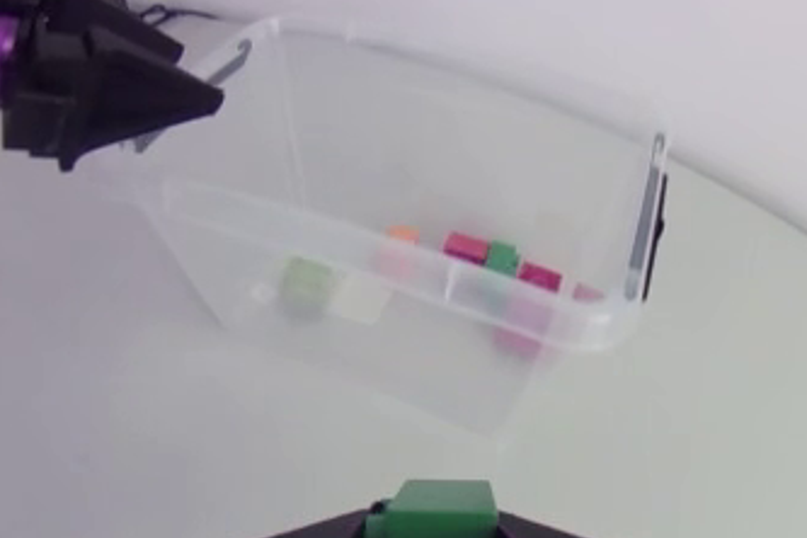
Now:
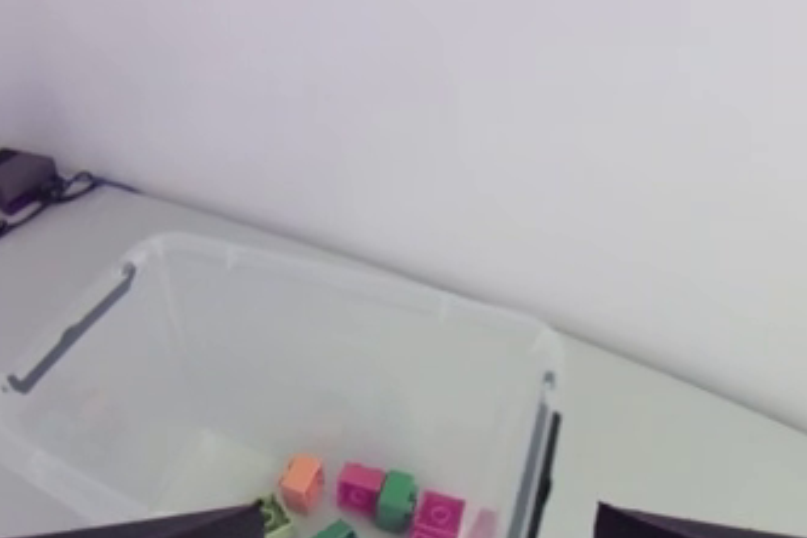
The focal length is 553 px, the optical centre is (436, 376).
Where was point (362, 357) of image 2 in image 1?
[476, 123]
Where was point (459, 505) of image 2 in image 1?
[556, 276]
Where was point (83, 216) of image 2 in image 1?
hidden
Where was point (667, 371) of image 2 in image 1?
[744, 198]
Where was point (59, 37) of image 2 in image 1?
out of view
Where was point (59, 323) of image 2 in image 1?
hidden
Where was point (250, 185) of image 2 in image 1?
[339, 3]
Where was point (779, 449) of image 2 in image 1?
out of view
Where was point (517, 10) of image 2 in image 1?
out of view
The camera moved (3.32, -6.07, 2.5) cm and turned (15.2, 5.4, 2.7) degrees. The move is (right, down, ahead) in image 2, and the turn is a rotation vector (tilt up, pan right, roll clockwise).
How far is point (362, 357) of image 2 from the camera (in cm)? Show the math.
Match in image 1: (476, 123)
Lens distortion: too large to triangulate
Depth ≈ 34.2 cm
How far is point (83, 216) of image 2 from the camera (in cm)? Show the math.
Match in image 1: hidden, so can't triangulate
Depth ≈ 68.3 cm
